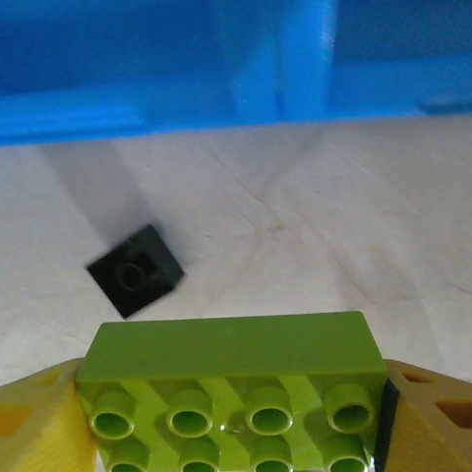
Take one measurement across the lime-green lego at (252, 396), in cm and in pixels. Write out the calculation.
True size: about 6.4 cm
Endpoints: (82, 404), (381, 390)
Apparent size = sqrt((381 - 82)^2 + (404 - 390)^2) = 299 px
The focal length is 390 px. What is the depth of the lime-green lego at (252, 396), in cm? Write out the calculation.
Distance = focal length * true size / apparent size = 390 * 6.4 / 299 = 8.3 cm
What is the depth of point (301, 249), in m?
0.183
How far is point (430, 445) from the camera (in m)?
0.066
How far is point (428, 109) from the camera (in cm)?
10.9
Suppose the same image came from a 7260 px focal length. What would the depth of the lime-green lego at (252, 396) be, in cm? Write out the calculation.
Distance = focal length * true size / apparent size = 7260 * 6.4 / 299 = 155.4 cm
